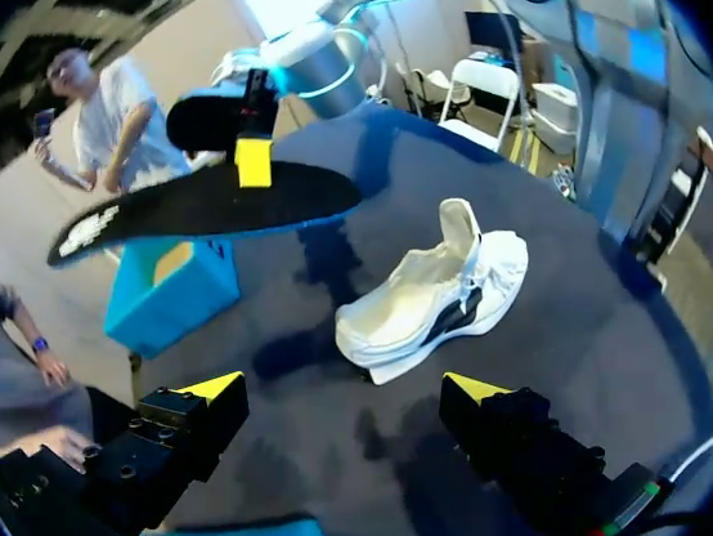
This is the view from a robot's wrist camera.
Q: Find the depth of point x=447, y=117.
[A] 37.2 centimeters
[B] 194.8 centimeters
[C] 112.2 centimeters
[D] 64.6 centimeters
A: [B] 194.8 centimeters
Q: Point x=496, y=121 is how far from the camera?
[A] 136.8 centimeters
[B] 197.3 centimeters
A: [B] 197.3 centimeters
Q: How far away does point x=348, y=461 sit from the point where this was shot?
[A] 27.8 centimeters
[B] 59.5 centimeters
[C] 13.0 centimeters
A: [A] 27.8 centimeters
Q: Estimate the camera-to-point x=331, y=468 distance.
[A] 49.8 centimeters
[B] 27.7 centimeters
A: [B] 27.7 centimeters
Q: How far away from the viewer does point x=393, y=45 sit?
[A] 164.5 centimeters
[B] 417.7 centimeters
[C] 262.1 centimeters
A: [A] 164.5 centimeters
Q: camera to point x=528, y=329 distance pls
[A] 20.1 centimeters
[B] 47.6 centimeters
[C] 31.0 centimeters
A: [C] 31.0 centimeters
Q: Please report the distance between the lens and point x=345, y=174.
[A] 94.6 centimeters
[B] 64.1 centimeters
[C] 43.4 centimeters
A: [B] 64.1 centimeters
